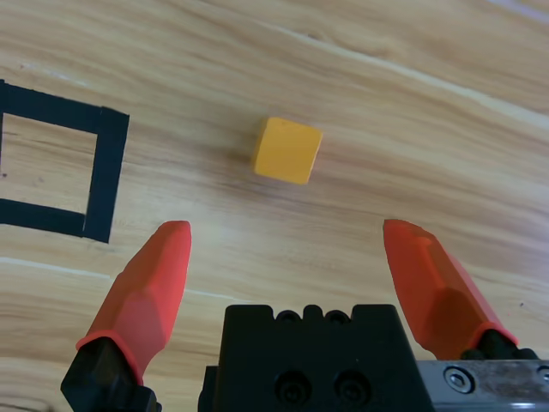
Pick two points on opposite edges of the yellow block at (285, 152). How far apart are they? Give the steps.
True size ≈ 3.9 cm
Edge pixels: (278, 179), (294, 122)
Apparent size = √((294 - 278)² + (179 - 122)²) = 59 px
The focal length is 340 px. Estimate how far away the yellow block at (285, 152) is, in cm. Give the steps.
Distance = focal length · true size / apparent size = 340 · 3.9 / 59 = 22.5 cm
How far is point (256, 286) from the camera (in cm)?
29.4
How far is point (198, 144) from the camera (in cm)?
25.5
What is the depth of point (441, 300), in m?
0.105
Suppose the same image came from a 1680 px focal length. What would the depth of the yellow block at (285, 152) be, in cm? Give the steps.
Distance = focal length · true size / apparent size = 1680 · 3.9 / 59 = 111.1 cm
